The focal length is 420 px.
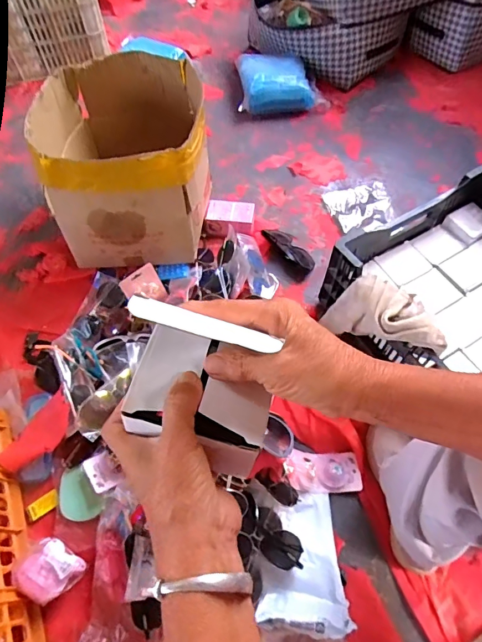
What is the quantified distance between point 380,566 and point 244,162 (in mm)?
931

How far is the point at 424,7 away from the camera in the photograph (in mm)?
1146

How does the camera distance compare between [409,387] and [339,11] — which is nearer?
[409,387]

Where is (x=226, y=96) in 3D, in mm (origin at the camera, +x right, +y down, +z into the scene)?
(-43, -660, 1238)

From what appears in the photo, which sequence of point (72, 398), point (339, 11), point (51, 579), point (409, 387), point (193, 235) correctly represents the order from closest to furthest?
point (409, 387), point (51, 579), point (72, 398), point (193, 235), point (339, 11)

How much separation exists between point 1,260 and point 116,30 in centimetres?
94.8

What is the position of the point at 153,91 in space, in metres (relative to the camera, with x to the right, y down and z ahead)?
(-0.194, -0.510, 0.939)

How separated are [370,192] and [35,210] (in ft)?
2.672

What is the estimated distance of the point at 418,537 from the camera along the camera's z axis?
570 millimetres

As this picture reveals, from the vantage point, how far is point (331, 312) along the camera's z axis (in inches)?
32.27

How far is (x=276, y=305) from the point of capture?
28.1cm

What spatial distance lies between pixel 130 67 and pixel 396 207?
671mm

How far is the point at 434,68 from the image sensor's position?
1291 millimetres

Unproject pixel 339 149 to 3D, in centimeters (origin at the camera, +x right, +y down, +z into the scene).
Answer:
(26.2, -45.9, 112.8)

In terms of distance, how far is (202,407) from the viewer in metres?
0.276

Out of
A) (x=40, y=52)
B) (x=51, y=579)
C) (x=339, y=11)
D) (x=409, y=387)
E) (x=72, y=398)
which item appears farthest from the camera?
(x=40, y=52)

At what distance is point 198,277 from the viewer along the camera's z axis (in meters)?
0.898

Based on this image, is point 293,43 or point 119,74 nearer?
point 119,74

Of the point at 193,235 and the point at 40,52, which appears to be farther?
the point at 40,52

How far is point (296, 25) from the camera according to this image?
110.7 cm

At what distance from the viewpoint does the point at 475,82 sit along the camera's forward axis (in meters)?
1.256

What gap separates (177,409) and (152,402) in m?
0.029

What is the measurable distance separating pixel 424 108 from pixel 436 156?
21.2 cm
